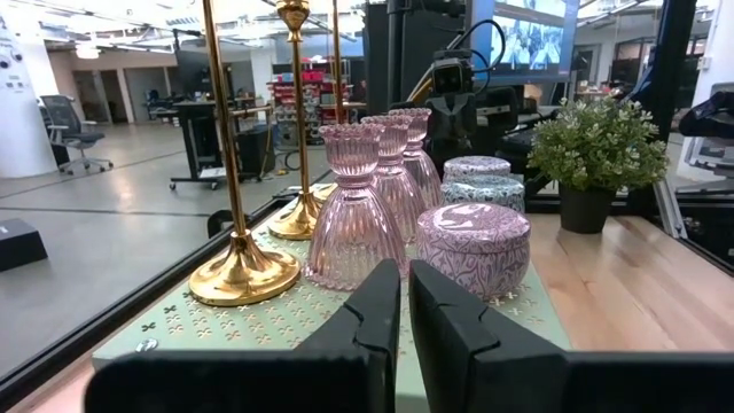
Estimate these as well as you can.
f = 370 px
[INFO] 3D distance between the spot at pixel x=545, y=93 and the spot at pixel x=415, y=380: 132.0cm
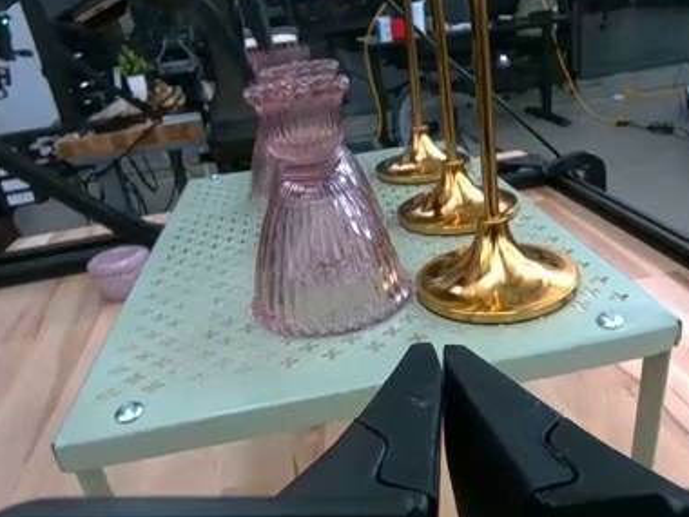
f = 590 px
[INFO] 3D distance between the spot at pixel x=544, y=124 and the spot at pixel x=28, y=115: 357.2cm
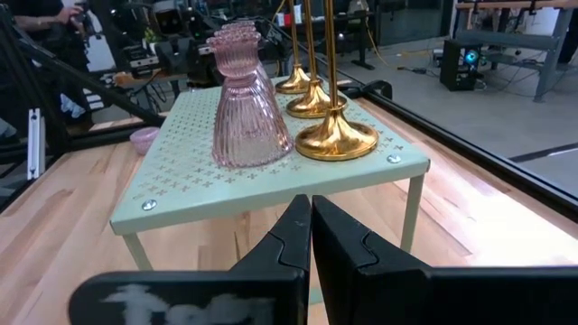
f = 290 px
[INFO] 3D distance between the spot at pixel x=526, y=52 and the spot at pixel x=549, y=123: 116.3cm
